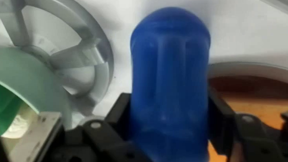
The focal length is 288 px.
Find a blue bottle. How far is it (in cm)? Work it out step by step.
Position in the image: (169, 88)
Edge pixels: (132, 88), (207, 89)
Span in pixels = √((207 - 132)² + (89 - 88)²) = 75 px
True span ≈ 3.6 cm
Distance = focal length · true span / span in pixels = 288 · 3.6 / 75 = 13.8 cm
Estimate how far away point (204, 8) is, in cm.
19.1
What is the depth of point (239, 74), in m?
0.211
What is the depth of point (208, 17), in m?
0.193
